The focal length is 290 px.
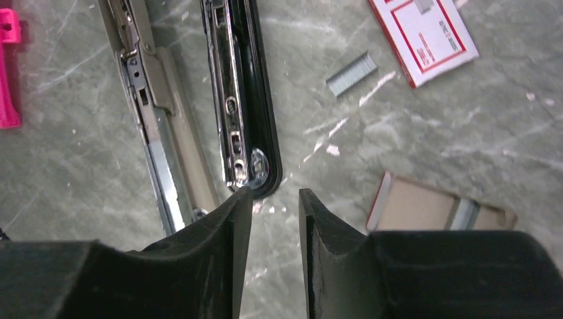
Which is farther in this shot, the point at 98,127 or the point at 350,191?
the point at 98,127

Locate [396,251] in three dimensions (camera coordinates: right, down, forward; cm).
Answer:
(1.3, 1.1, 3.3)

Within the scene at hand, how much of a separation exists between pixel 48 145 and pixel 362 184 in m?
0.26

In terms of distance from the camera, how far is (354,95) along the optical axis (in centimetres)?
19.1

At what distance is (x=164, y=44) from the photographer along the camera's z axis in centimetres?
21.3

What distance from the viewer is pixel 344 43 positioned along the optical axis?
19.0 centimetres

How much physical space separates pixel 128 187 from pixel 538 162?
28.4 cm

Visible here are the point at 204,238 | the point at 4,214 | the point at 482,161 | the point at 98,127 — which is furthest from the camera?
the point at 4,214

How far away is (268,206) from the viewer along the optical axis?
0.21 metres

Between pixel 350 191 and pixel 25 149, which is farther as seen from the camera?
pixel 25 149

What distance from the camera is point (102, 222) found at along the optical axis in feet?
0.76

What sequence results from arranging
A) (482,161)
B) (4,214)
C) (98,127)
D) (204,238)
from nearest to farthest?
(204,238)
(482,161)
(98,127)
(4,214)

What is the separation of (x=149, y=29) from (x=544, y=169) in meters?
0.27

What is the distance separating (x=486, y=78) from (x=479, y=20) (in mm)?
35

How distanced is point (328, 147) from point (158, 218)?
14.2cm

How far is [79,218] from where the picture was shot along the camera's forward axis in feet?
0.78

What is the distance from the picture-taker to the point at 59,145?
236 millimetres

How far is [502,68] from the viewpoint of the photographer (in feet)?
0.57

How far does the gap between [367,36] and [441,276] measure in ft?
0.60

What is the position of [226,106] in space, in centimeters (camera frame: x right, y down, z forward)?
(-4.1, -3.5, 19.4)

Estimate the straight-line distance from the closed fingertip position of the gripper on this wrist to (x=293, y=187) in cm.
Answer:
5.4

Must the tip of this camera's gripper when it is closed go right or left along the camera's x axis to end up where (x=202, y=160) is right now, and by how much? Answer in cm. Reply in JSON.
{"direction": "left", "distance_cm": 5.5}

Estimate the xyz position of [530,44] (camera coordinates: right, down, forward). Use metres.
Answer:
(0.146, -0.068, 0.170)

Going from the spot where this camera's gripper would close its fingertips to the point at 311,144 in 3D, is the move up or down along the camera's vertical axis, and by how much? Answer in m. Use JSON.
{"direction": "up", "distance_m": 0.028}

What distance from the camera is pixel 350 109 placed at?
0.629ft

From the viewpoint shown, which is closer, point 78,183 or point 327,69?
point 327,69

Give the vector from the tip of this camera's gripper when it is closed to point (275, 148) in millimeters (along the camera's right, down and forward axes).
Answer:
(-2, -25, 47)
